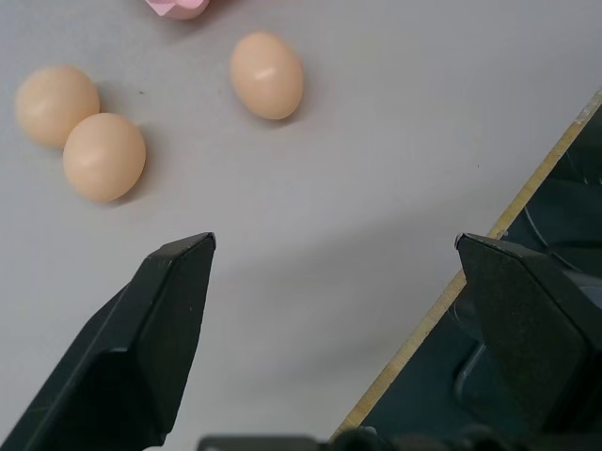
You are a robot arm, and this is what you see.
> Tell me how far into the scene the spot at [167, 55] sits, measured from the camera.
(A) 7.4 centimeters
(B) 13.2 centimeters
(C) 23.4 centimeters
(D) 41.8 centimeters
C
> Given 11 centimeters, is the spot at [396, 257] nearer the camera than that?
(A) Yes
(B) No
B
> Along the viewing direction, how far away is the spot at [95, 216]?
(A) 20.8 centimeters
(B) 14.1 centimeters
A
> The spot at [167, 55] to the spot at [143, 142], how far?
(A) 16.2 centimeters
(B) 6.8 centimeters
(C) 10.5 centimeters
(D) 25.1 centimeters
B
> Between the spot at [150, 27] and the spot at [328, 393], which is nearer the lens?
(A) the spot at [328, 393]
(B) the spot at [150, 27]
A
